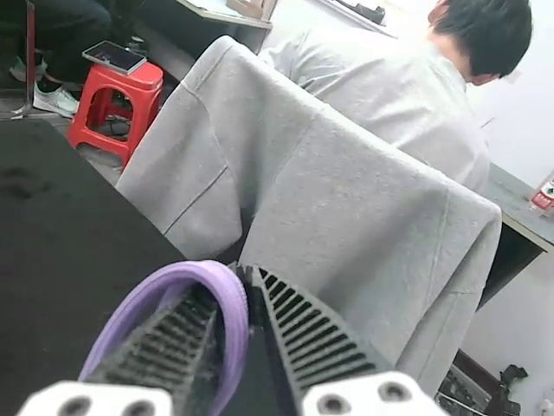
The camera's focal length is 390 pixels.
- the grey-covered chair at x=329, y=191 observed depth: 49.6cm
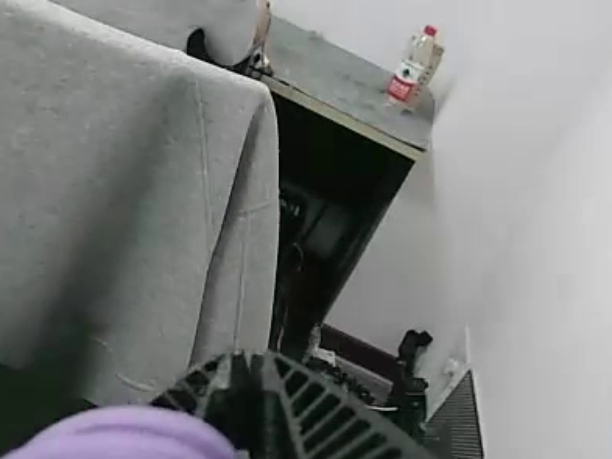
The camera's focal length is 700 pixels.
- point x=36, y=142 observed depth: 60.7cm
